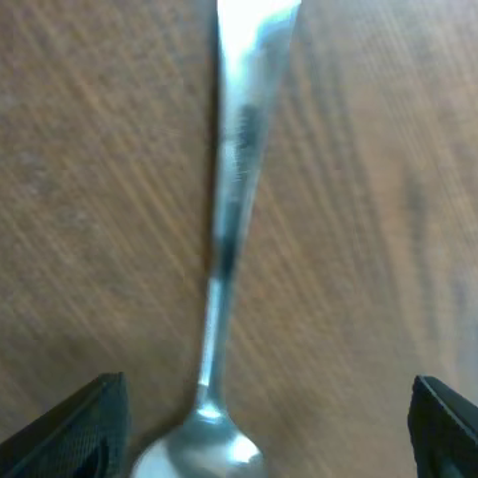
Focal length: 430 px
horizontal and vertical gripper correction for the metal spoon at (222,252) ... 0.5 inches to the left, 0.6 inches up
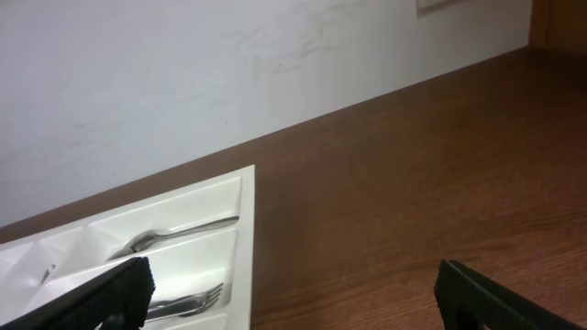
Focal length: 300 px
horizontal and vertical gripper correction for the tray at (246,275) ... 1.6 inches to the left, 5.0 inches down
